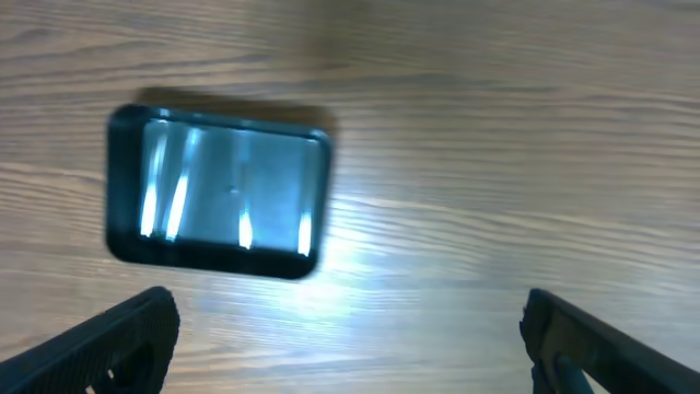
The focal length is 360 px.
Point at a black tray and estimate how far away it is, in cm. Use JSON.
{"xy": [118, 197], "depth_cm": 30.9}
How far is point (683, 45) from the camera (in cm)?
33.5
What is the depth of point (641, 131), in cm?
34.5
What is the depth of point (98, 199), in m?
0.330
